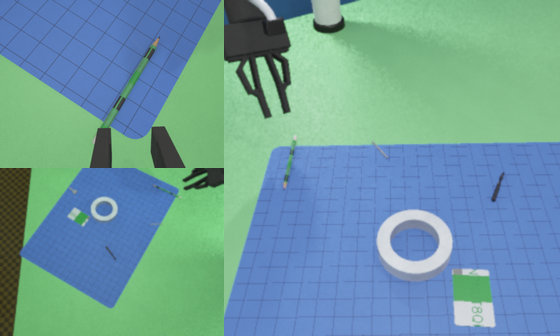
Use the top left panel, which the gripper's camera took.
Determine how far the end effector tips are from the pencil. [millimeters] I estimate 84 mm.
